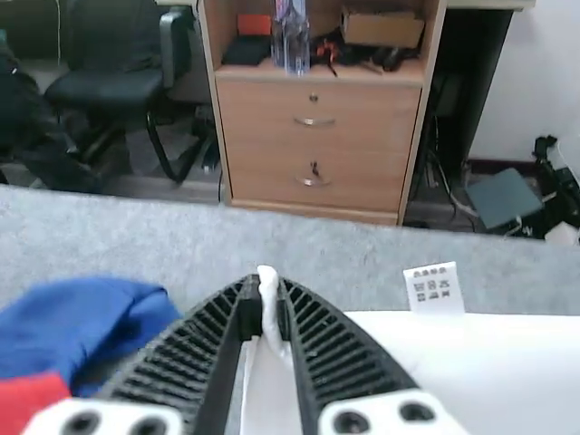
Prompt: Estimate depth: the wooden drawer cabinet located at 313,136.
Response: 114.5 cm

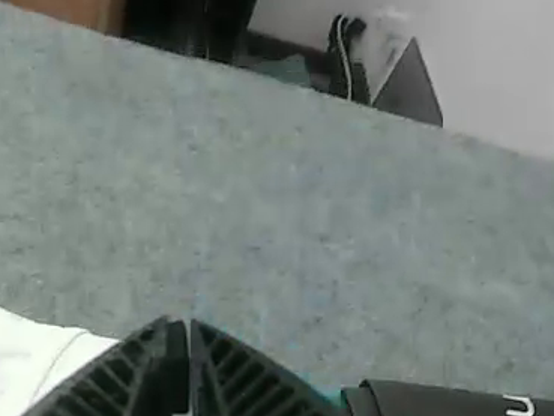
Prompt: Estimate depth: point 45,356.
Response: 27.2 cm

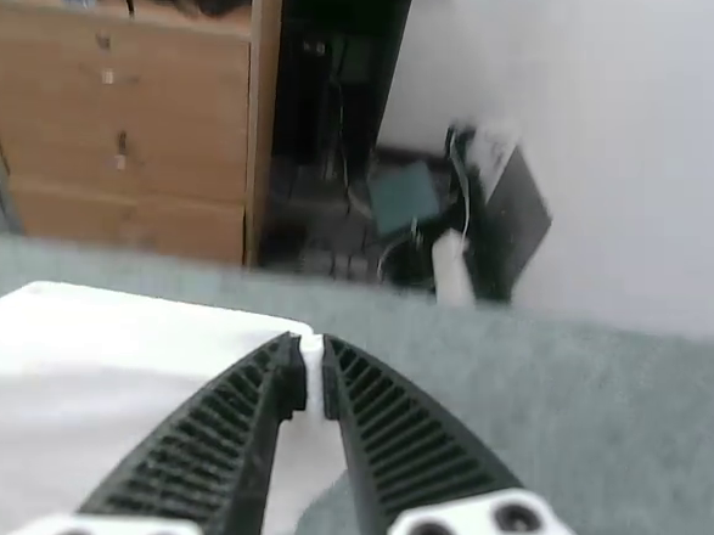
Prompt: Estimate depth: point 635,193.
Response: 88.8 cm

